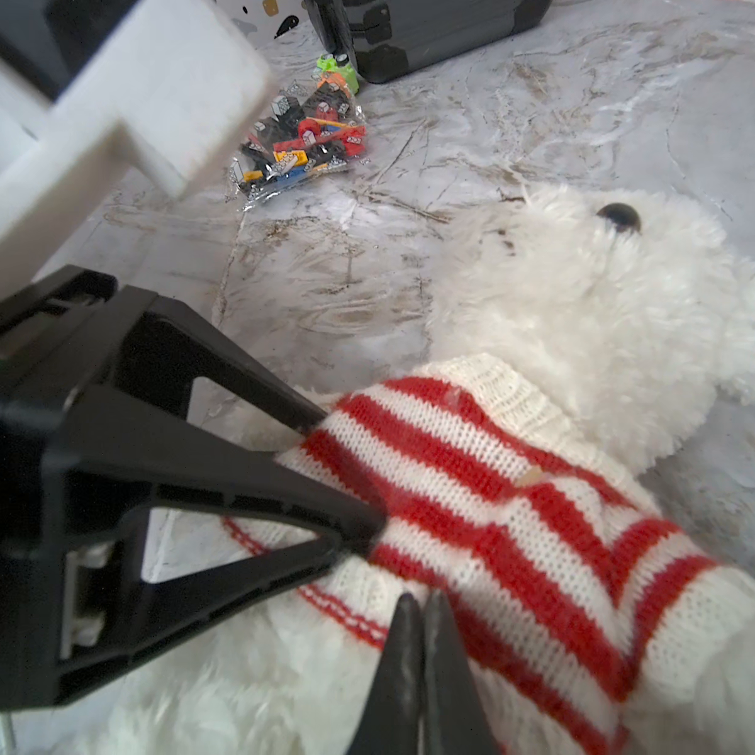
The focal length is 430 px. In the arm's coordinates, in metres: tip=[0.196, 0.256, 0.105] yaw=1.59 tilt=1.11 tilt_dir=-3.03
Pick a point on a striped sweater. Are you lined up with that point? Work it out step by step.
Striped sweater: at (597, 609)
Where the gripper would land if lowered vertically: (460, 654)
Offset right in the image ≈ 0.041 m
Offset up in the image ≈ 0.001 m
Image right, in the arm's axes = (cos(yaw), sin(yaw)) = (cos(1.59), sin(1.59)) = (-0.019, 1.000)
Image up, in the arm's axes = (-sin(yaw), cos(yaw)) = (-1.000, -0.019)
Move = offset right × image right + offset up × image up = 0.041 × (-0.019, 1.000) + 0.001 × (-1.000, -0.019) = (-0.002, 0.041) m
Goal = tip + move = (0.196, 0.256) + (-0.002, 0.041) = (0.194, 0.297) m
Length of the move = √((-0.002)² + 0.041²) = 0.041 m
Lined up (within 0.02 m)? 0.041 ≥ 0.02, so no
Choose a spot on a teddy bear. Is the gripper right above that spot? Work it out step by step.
Teddy bear: at (601, 310)
Where the gripper would land if lowered vertically: (460, 654)
Offset right in the image ≈ 0.061 m
Offset up in the image ≈ 0.079 m
Image right, in the arm's axes = (cos(yaw), sin(yaw)) = (cos(1.59), sin(1.59)) = (-0.019, 1.000)
Image up, in the arm's axes = (-sin(yaw), cos(yaw)) = (-1.000, -0.019)
Move = offset right × image right + offset up × image up = 0.061 × (-0.019, 1.000) + 0.079 × (-1.000, -0.019) = (-0.080, 0.059) m
Goal = tip + move = (0.196, 0.256) + (-0.080, 0.059) = (0.116, 0.315) m
Length of the move = √((-0.080)² + 0.059²) = 0.099 m
Lined up (within 0.02 m)? 0.099 ≥ 0.02, so no
